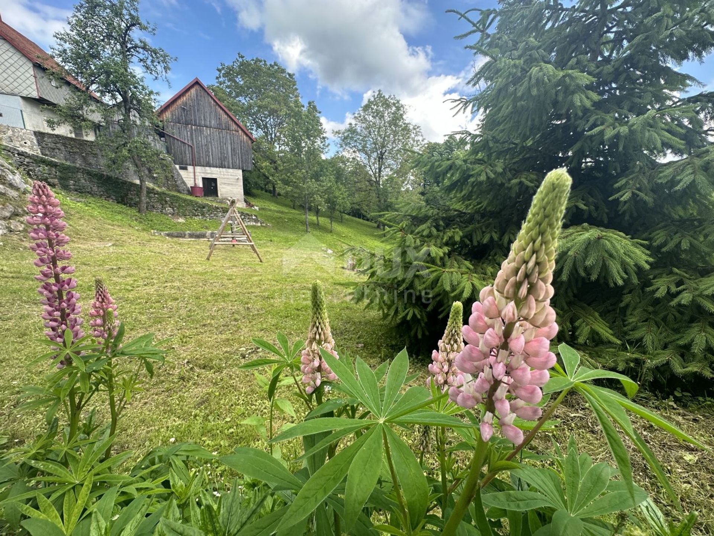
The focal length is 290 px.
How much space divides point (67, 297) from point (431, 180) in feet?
16.2

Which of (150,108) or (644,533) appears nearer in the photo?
(644,533)

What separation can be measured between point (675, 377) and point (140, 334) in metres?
7.46

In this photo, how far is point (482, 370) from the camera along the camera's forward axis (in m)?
0.80

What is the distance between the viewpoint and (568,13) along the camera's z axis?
414 centimetres

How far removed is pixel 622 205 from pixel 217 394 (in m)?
5.58

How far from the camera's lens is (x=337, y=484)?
0.71 meters

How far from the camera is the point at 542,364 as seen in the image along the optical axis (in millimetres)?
745

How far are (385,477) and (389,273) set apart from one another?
327 centimetres

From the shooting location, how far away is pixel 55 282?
212 centimetres

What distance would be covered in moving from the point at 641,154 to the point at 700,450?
3254mm

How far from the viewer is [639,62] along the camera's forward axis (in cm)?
370

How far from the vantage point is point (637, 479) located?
8.00ft

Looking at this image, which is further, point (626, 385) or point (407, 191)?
point (407, 191)

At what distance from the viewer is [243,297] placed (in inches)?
288

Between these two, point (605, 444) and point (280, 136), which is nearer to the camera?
point (605, 444)

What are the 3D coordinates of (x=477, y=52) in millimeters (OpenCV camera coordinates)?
(1658, -2961, 4012)

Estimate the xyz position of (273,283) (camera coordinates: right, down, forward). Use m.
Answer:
(-2.54, 0.47, 8.89)

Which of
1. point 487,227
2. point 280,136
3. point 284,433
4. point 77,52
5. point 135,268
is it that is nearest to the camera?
point 284,433

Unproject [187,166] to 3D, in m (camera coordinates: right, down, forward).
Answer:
(-13.44, -8.03, 23.22)

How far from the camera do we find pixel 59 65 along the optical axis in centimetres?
1538

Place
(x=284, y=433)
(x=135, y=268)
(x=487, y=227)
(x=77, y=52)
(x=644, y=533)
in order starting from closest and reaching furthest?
(x=284, y=433) → (x=644, y=533) → (x=487, y=227) → (x=135, y=268) → (x=77, y=52)

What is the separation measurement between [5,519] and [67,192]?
2115 centimetres
